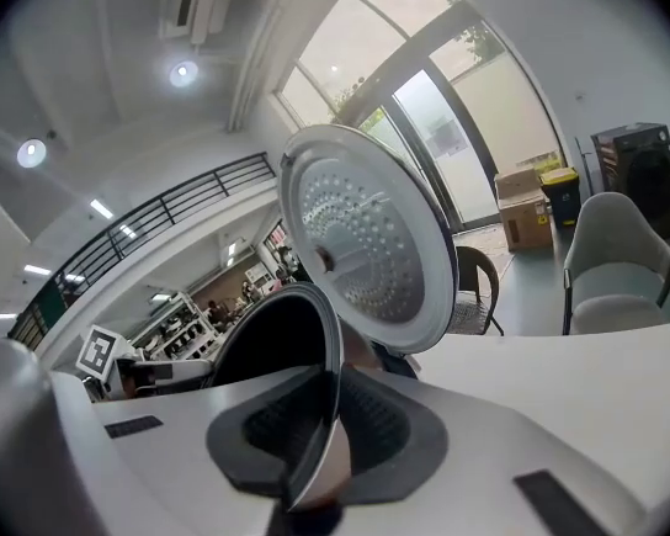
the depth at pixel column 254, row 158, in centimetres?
478.1 cm, roughly.
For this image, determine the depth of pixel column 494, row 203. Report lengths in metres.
The camera is 2.313 m from pixel column 494, row 203.
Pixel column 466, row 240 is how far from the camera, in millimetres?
Depth: 2592 mm.
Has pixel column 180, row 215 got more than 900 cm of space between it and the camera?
No
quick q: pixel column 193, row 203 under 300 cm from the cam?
No
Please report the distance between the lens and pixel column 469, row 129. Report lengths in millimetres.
Looks like 1992 mm.
